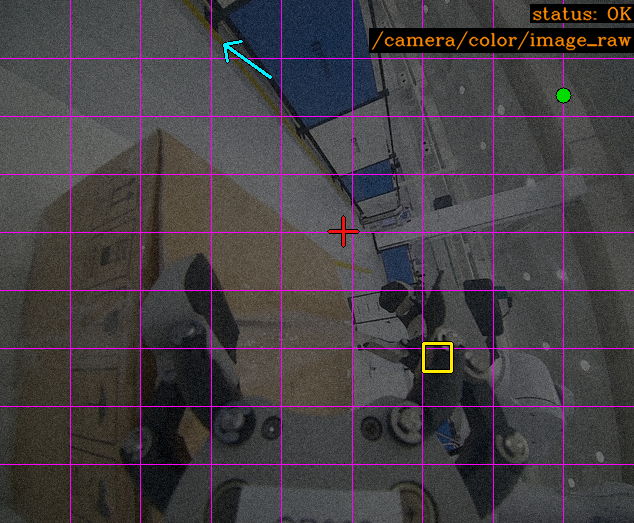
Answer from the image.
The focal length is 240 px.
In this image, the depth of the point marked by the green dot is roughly 3.63 meters.
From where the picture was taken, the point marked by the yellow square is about 0.08 meters away.
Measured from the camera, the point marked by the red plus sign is 3.90 meters away.
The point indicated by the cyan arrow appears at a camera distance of 1.68 meters.
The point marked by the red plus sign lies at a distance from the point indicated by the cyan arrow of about 2.73 meters.
